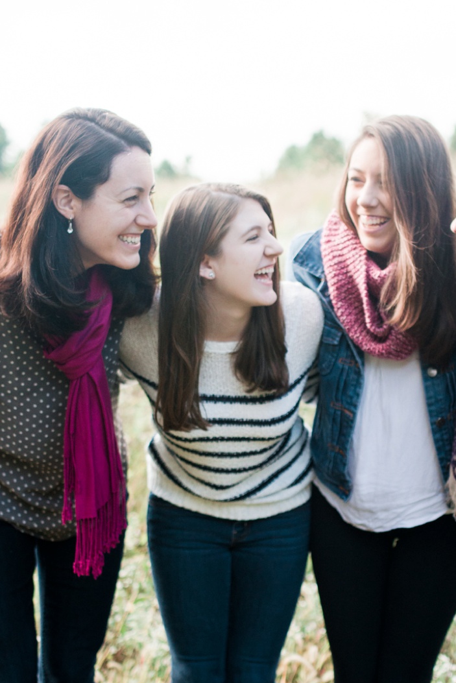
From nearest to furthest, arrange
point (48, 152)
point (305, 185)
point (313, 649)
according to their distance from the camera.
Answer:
1. point (48, 152)
2. point (313, 649)
3. point (305, 185)

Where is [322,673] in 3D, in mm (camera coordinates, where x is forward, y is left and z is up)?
(3307, -359, -1282)

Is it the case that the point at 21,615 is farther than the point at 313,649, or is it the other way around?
the point at 313,649

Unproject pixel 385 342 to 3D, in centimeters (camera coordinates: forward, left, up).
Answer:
(244, -43, 0)

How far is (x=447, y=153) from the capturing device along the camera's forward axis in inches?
99.9

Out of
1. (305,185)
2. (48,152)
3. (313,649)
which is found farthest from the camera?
(305,185)

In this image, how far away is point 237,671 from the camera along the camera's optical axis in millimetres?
2528

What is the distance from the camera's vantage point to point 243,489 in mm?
2484

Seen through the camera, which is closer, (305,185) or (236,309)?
(236,309)

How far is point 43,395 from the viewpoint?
2.40 metres

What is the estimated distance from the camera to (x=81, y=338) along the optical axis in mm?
2345

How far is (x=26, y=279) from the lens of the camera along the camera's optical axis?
2250 millimetres

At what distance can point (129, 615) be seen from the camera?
3.51 meters

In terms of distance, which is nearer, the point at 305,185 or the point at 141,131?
the point at 141,131

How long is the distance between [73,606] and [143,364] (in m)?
0.71

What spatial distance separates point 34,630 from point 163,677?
95 cm

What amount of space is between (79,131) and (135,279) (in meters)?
0.41

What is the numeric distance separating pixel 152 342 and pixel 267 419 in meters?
0.39

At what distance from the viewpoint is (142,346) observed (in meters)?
2.58

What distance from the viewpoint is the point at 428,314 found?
2422mm

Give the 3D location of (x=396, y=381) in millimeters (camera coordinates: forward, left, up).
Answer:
(2515, -481, -114)

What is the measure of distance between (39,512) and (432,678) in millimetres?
1237

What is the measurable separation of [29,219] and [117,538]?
0.88 m
